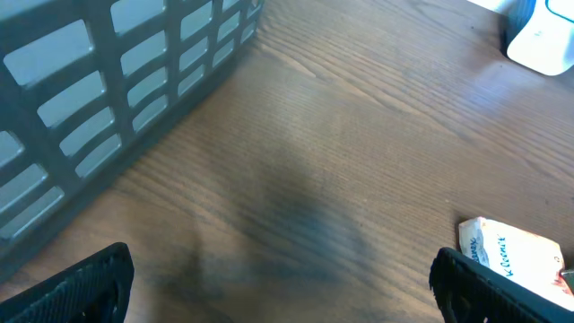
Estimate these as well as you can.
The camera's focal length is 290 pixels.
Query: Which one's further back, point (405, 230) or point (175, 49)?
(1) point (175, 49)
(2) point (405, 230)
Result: 2
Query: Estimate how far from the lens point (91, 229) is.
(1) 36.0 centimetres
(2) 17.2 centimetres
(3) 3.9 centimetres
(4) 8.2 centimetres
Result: 2
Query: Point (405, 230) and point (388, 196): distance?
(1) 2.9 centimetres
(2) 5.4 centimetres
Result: 1
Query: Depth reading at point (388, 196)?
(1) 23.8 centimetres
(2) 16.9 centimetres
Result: 1
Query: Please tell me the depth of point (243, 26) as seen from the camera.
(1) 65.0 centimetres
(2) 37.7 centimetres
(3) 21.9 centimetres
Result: 3
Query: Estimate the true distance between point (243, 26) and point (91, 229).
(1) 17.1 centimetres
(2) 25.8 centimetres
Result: 1
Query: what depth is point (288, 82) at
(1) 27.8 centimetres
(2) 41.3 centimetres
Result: 1
